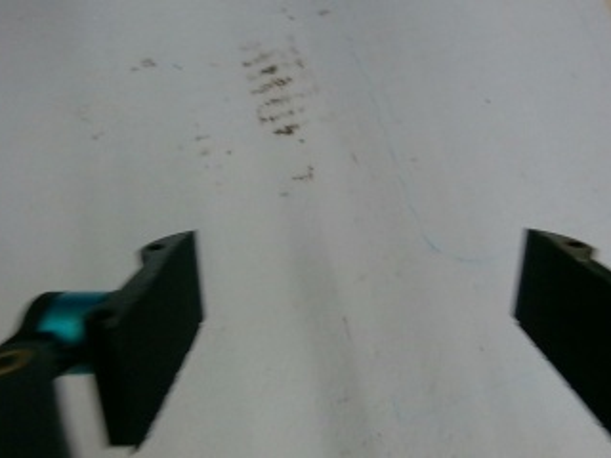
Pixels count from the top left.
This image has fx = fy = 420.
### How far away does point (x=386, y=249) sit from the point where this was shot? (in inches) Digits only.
10

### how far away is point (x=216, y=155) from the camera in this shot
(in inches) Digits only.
10

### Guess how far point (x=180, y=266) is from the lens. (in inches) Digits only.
4

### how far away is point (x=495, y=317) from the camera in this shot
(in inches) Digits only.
10

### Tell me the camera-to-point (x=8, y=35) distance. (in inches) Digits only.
11

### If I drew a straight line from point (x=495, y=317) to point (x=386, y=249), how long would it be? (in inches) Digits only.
3

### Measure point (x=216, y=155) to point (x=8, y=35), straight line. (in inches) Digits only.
6

